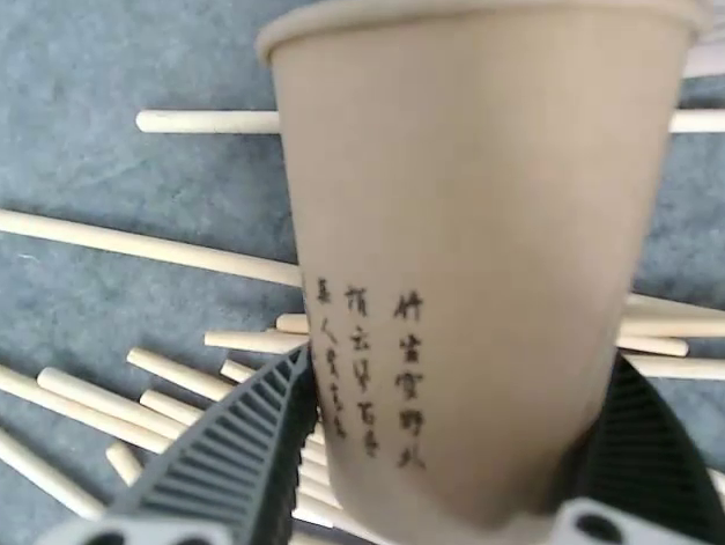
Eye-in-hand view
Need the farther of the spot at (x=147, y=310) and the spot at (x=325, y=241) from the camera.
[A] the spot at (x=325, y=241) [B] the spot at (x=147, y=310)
B
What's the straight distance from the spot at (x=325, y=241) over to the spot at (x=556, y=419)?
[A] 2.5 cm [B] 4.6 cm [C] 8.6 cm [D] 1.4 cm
B
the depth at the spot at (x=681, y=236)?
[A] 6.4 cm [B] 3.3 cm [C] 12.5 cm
C
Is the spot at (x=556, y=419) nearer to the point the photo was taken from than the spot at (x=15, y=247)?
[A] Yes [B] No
A
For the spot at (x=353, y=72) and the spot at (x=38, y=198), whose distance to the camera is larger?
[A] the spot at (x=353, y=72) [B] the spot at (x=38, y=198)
B
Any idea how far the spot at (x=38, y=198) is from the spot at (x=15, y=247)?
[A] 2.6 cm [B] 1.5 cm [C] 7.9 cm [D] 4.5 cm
B
